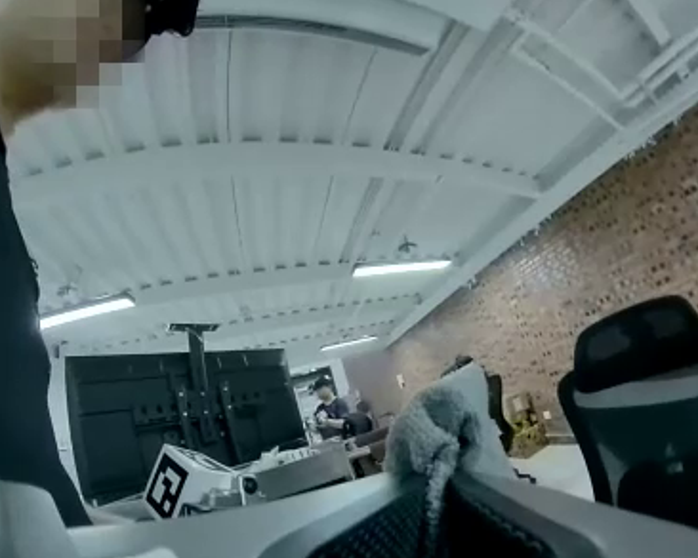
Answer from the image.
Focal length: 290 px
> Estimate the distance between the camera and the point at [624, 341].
0.45 m
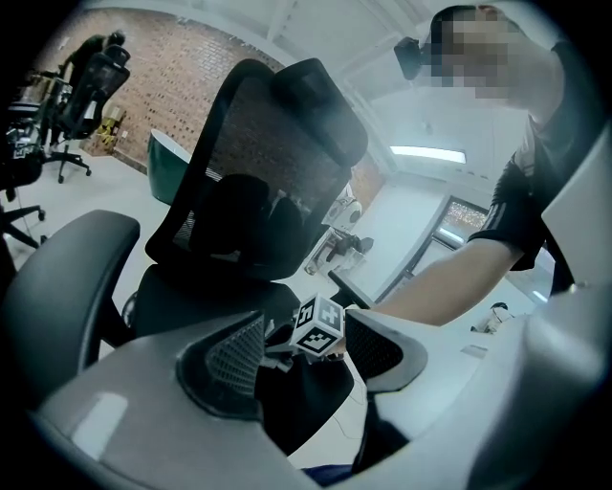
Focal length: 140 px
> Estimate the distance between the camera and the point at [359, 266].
2.70 m
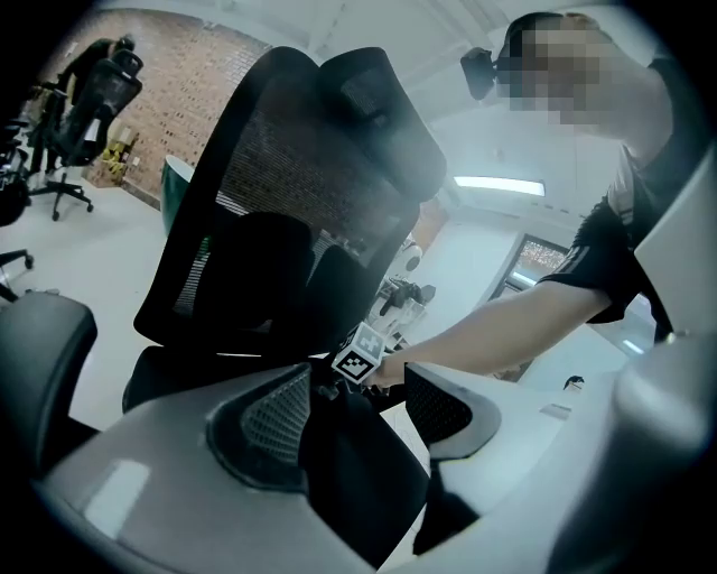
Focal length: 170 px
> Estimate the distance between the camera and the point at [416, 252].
1.63 m
